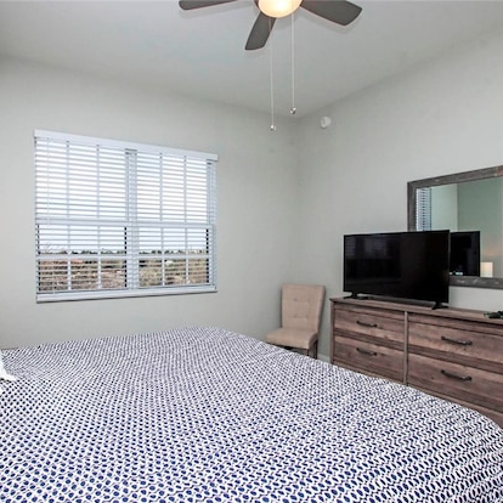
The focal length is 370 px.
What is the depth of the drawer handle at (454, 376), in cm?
265.5
